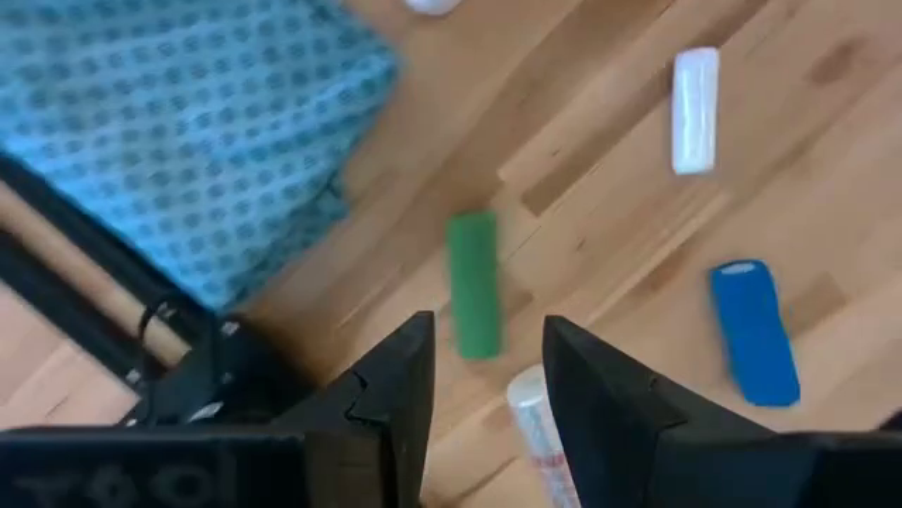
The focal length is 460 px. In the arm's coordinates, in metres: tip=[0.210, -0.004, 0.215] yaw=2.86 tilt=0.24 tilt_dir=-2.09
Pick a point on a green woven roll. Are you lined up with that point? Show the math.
Green woven roll: at (471, 227)
Going straight down, the gripper lands at: (453, 251)
Error right in the picture: about 0.012 m
Error up in the picture: about 0.016 m
Picture right, in the arm's axes = (cos(yaw), sin(yaw)) = (cos(2.86), sin(2.86)) = (-0.961, 0.278)
Picture up, in the arm's axes = (-sin(yaw), cos(yaw)) = (-0.278, -0.961)
Move = error right * picture right + error up * picture up = 0.012 * (-0.961, 0.278) + 0.016 * (-0.278, -0.961) = (-0.016, -0.012) m
Target = tip + move = (0.210, -0.004) + (-0.016, -0.012) = (0.194, -0.016) m
Distance to move = sqrt((-0.016)^2 + (-0.012)^2) = 0.02000 m
Lined up (within 0.02 m)? 0.02000 >= 0.02, so no
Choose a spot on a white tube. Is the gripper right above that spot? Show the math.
White tube: at (696, 64)
Going straight down, the gripper lands at: (453, 251)
Error right in the picture: about 0.160 m
Error up in the picture: about 0.123 m
Picture right, in the arm's axes = (cos(yaw), sin(yaw)) = (cos(2.86), sin(2.86)) = (-0.961, 0.278)
Picture up, in the arm's axes = (-sin(yaw), cos(yaw)) = (-0.278, -0.961)
Move = error right * picture right + error up * picture up = 0.160 * (-0.961, 0.278) + 0.123 * (-0.278, -0.961) = (-0.188, -0.074) m
Target = tip + move = (0.210, -0.004) + (-0.188, -0.074) = (0.022, -0.078) m
Distance to move = sqrt((-0.188)^2 + (-0.074)^2) = 0.202 m
Lined up (within 0.02 m)? 0.202 >= 0.02, so no
